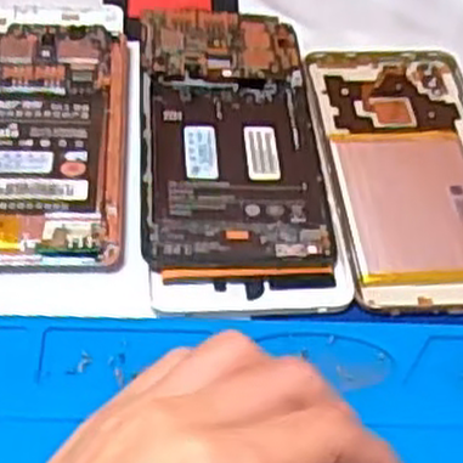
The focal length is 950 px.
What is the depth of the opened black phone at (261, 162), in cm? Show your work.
Opposite edges: (247, 13), (247, 315)
Actual size across the line of sight ≈ 12.5 cm
Apparent size = 315 - 13 = 302 px
Depth = focal length × actual size / apparent size = 950 × 12.5 / 302 = 39.3 cm
